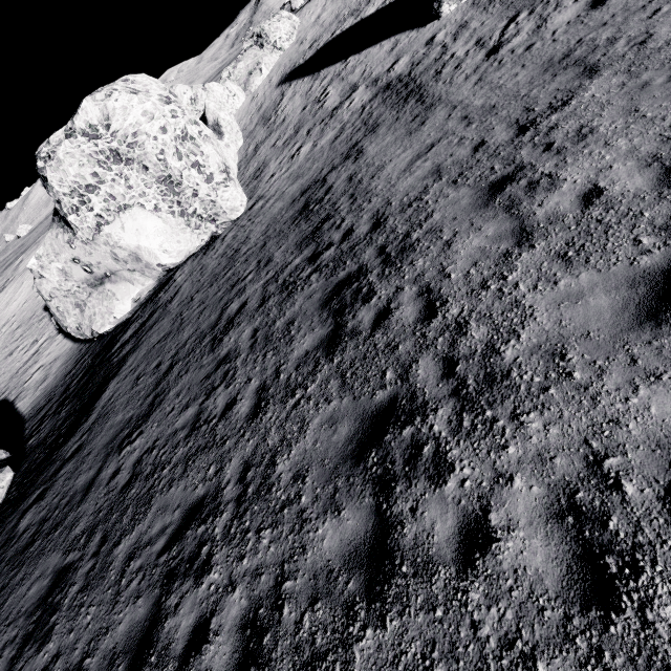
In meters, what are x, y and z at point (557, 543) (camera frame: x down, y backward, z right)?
(2.02, -3.25, 2.15)

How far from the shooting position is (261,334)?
9109 millimetres

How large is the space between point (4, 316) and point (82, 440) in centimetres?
4333

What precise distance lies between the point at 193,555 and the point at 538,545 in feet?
17.2

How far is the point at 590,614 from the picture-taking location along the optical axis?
113 inches

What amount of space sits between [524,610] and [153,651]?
5233 mm

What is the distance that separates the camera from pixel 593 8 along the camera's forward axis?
406 inches

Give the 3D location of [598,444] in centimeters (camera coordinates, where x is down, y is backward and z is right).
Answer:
(115, -356, 279)

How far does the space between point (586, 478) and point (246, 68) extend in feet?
136

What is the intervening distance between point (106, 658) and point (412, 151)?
13914mm

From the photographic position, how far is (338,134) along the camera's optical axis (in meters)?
16.5

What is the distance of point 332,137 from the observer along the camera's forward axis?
54.7 feet

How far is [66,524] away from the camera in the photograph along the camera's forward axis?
876cm

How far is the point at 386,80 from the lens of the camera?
1708cm

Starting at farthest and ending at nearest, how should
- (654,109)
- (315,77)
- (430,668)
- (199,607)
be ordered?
(315,77), (654,109), (199,607), (430,668)

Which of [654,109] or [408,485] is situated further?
[654,109]

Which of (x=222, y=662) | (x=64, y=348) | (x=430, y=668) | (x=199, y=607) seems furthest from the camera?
(x=64, y=348)

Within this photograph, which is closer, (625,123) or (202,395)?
(625,123)

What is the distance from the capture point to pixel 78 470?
10516 mm

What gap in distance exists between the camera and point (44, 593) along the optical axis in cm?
735

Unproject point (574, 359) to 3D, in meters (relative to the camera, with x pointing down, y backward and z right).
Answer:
(0.30, -4.23, 3.01)

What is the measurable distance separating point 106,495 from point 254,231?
37.0ft
